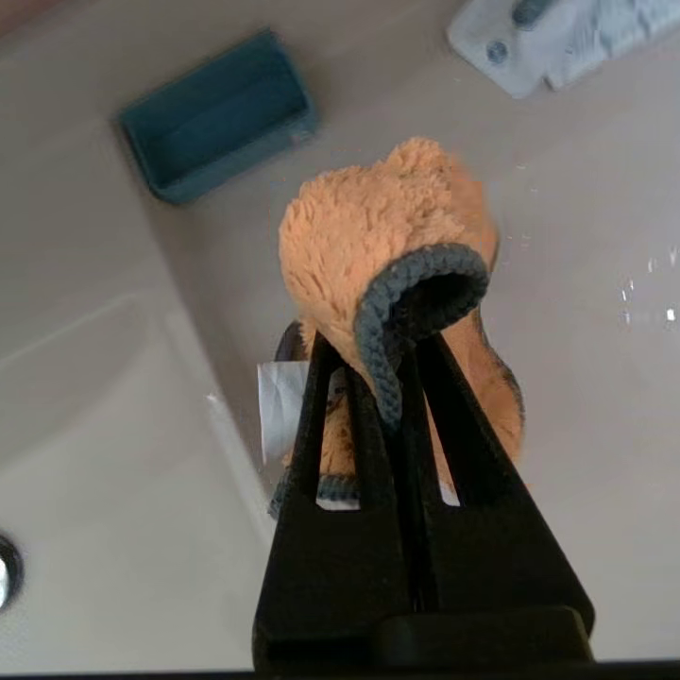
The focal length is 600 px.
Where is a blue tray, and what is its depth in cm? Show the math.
Position in the image: (217, 118)
Opposite edges: (136, 166), (299, 76)
Size in the image = sqrt((299 - 136)^2 + (166 - 76)^2) = 186 px
True size: about 12.4 cm
Depth = focal length * true size / size in the image = 600 * 12.4 / 186 = 40.0 cm
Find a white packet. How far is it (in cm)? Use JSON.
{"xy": [575, 38], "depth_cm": 37.5}
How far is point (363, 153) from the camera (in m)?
0.409
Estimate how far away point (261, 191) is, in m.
0.422
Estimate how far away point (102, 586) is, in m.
0.494
